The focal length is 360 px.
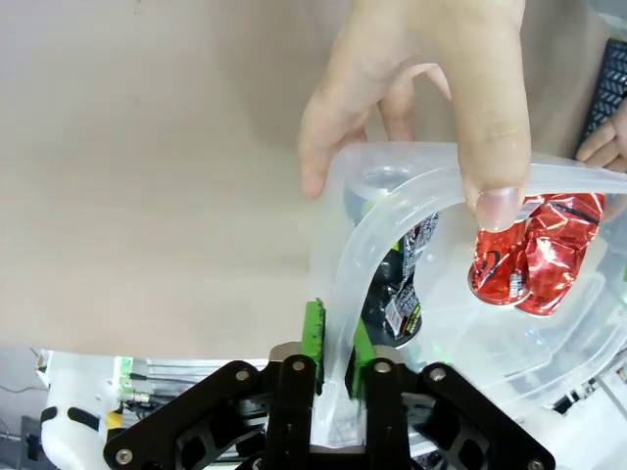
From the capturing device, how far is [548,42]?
1.041ft

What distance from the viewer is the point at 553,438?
1.729 ft

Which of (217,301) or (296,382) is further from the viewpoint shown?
(217,301)

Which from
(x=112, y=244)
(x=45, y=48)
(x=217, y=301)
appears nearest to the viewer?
(x=45, y=48)

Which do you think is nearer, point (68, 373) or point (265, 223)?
point (265, 223)

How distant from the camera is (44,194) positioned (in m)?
0.283

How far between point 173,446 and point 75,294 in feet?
1.210

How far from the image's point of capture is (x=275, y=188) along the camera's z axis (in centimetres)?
34.8

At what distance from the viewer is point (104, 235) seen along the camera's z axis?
326mm

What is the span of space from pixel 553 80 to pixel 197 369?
789 millimetres

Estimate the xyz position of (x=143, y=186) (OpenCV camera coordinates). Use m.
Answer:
(-0.163, -0.051, 0.312)

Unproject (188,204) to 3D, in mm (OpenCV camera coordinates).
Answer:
(-123, -35, 334)

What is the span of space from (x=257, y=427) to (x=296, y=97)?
0.274 m

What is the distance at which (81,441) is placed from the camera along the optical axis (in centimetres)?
39.2

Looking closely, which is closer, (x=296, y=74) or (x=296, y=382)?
(x=296, y=382)

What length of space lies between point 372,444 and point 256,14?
303 mm

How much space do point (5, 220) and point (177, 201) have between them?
0.208 meters

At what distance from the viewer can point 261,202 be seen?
353 millimetres

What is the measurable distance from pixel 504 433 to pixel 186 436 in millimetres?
89

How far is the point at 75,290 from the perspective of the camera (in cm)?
35.0

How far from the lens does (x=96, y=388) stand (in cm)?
48.2

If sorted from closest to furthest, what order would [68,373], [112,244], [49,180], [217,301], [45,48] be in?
[45,48], [49,180], [112,244], [217,301], [68,373]

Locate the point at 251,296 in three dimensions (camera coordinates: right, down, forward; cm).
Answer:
(-7.4, 6.7, 41.6)
